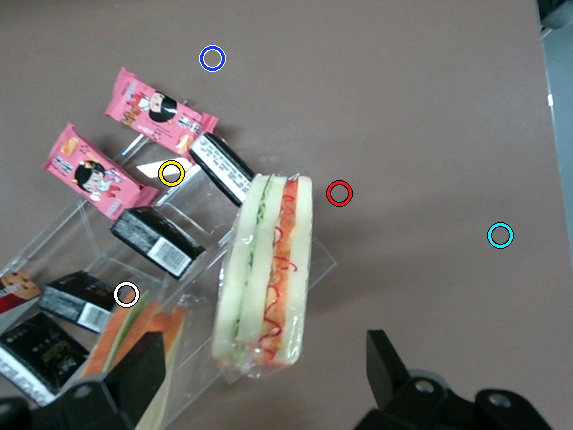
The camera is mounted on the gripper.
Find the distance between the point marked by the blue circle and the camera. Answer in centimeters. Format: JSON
{"answer_cm": 42.3}
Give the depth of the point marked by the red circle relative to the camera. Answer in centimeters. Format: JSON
{"answer_cm": 43.5}
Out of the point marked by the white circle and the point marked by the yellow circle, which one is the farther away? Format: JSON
{"answer": "point marked by the yellow circle"}
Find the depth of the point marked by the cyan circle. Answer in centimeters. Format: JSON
{"answer_cm": 44.2}
